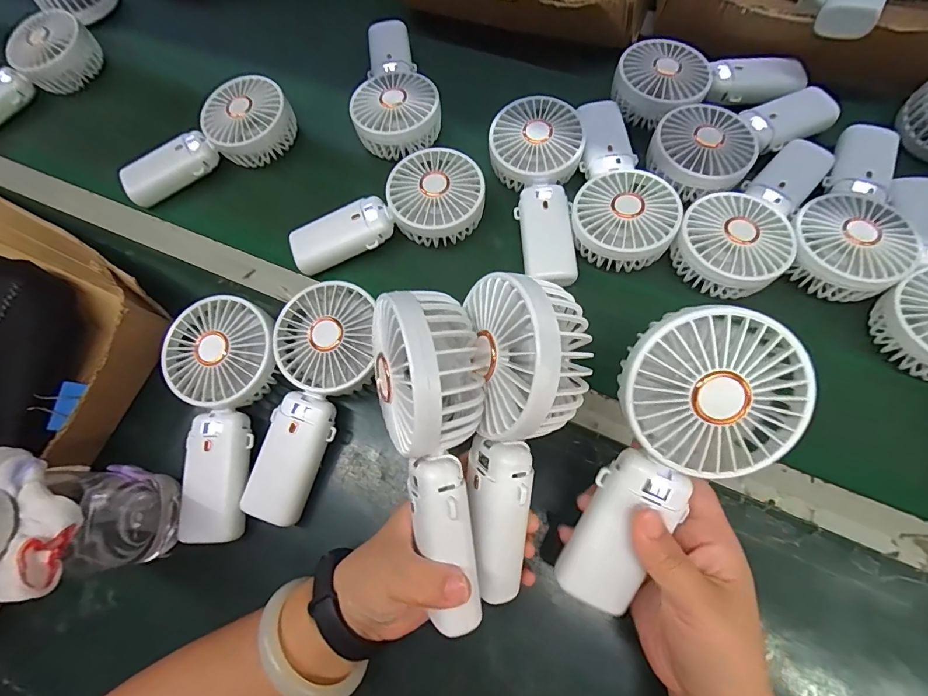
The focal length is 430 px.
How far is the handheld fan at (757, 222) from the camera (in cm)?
38.1
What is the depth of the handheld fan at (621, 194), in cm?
40.2
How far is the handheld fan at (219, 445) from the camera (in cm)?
34.3
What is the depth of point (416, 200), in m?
0.38
